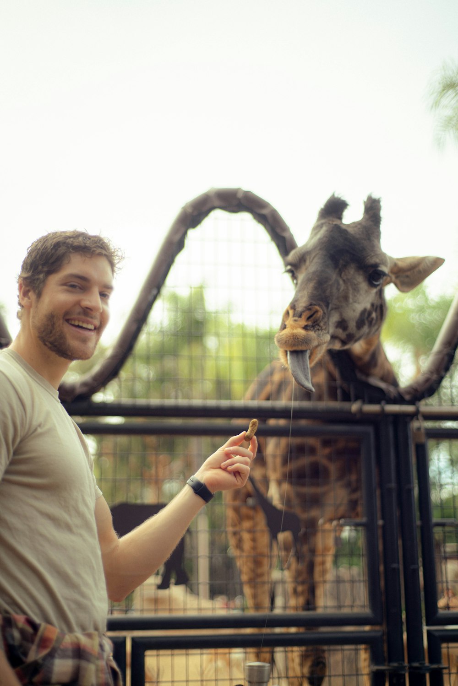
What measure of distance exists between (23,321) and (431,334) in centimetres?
2052

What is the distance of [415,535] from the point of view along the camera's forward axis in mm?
3176

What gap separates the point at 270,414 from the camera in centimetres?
323

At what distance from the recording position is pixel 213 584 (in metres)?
2.92

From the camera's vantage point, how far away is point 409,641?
3.05 m

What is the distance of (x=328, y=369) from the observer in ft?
14.2

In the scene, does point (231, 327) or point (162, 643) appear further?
point (231, 327)

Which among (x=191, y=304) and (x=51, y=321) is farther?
(x=191, y=304)

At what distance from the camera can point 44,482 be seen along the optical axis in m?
1.62

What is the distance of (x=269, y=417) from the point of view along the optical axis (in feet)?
10.6

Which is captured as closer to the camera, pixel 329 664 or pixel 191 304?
pixel 329 664

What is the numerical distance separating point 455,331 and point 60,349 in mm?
2585

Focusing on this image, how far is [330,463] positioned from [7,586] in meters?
3.00

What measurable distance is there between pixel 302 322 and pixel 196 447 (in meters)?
7.83

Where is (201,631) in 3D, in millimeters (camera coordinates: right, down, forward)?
(-170, 1774, 3803)

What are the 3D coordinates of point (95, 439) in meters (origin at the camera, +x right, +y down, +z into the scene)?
(-1.45, 1.04, 6.71)

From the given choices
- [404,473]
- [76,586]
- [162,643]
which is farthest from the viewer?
[404,473]

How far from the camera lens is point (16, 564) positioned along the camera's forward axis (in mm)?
1524

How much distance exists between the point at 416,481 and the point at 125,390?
31.8 ft

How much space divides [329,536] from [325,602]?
0.44 m

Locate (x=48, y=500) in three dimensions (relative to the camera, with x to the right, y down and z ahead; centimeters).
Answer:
(-47, 41, 162)

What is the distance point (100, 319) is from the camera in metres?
1.95

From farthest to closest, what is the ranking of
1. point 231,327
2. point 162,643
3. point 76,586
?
point 231,327
point 162,643
point 76,586
